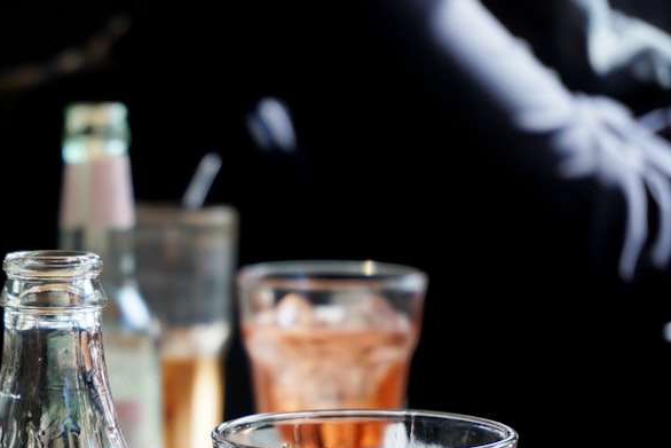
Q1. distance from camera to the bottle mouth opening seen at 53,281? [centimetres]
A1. 61.4 cm

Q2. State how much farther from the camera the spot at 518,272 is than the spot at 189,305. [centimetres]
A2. 22.5 cm

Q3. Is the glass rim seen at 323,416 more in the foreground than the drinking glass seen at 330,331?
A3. yes

